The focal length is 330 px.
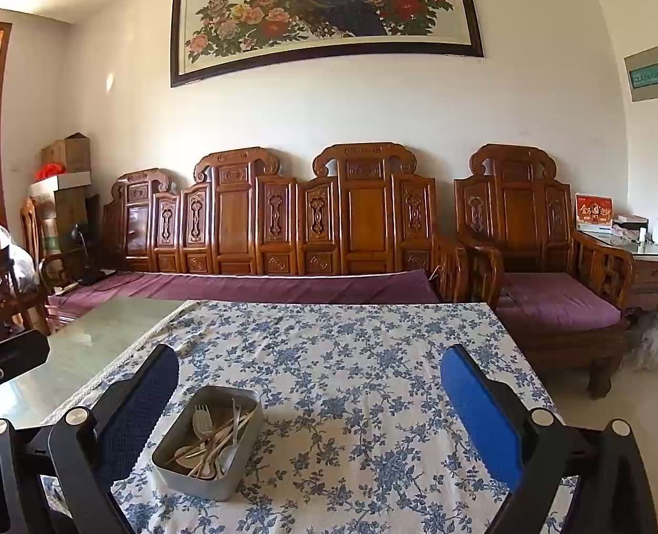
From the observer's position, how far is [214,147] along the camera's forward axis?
1696 mm

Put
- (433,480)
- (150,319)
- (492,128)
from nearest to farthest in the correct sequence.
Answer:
(433,480) < (150,319) < (492,128)

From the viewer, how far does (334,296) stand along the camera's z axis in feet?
4.383

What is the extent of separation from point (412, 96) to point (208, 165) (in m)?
1.181

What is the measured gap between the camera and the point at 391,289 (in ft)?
4.512

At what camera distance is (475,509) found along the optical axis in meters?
0.311

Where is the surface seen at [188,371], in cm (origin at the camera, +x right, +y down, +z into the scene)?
(-31.4, 23.9, 66.1)

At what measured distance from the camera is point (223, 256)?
1.721m

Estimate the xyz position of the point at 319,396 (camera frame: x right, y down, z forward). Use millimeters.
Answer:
(-16, 248, 587)

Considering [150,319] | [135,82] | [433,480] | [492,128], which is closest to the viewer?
[433,480]

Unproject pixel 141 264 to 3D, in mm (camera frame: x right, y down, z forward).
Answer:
(-1184, -11, 1813)

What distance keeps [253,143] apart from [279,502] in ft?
5.523

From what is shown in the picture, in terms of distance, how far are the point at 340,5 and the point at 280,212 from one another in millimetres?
1226

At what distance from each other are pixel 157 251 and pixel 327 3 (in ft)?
5.820

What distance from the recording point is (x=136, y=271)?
71.02 inches

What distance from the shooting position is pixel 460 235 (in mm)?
1454

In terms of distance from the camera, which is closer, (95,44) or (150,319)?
(150,319)

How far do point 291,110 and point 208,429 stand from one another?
1.571m

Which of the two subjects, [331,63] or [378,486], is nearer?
[378,486]

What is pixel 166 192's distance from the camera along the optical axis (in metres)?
1.766

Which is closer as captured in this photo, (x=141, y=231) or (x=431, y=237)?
(x=431, y=237)

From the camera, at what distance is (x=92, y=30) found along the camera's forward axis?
150.6cm

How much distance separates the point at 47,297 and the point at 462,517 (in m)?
2.107
